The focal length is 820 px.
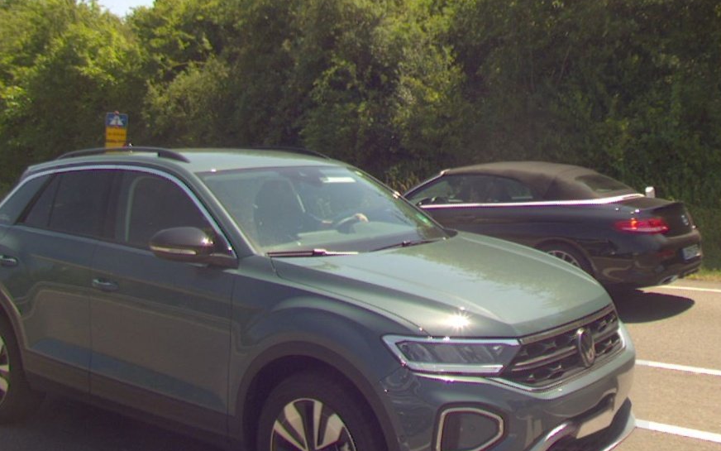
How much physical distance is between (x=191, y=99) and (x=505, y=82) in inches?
358

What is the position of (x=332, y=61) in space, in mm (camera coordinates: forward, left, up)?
(17162, 566, 3361)

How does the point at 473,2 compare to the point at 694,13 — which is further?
the point at 473,2

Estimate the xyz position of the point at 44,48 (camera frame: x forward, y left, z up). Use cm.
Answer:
(2600, 997, 545)

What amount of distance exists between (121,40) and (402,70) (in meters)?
13.6

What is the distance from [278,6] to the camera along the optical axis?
20.6 m

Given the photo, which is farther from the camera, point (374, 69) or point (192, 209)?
point (374, 69)

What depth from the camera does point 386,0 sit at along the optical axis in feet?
65.2

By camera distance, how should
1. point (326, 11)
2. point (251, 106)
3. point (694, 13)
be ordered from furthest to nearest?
1. point (251, 106)
2. point (326, 11)
3. point (694, 13)

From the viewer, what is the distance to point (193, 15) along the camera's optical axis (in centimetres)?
2405

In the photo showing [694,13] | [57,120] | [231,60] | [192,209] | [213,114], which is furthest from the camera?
[57,120]

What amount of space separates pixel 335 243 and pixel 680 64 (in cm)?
1057

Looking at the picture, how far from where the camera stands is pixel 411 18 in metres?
17.4

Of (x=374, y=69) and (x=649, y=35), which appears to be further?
(x=374, y=69)

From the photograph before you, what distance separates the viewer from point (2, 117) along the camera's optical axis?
1092 inches

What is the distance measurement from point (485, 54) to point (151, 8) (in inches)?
430

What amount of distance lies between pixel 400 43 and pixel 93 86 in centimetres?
1273

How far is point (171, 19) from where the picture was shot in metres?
23.9

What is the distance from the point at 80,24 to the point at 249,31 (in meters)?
10.2

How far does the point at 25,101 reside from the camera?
2794cm

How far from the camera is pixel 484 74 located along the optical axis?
17034 mm

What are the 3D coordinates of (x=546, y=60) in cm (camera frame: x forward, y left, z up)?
(1600, -369, 316)

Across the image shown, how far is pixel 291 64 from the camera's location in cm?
2025
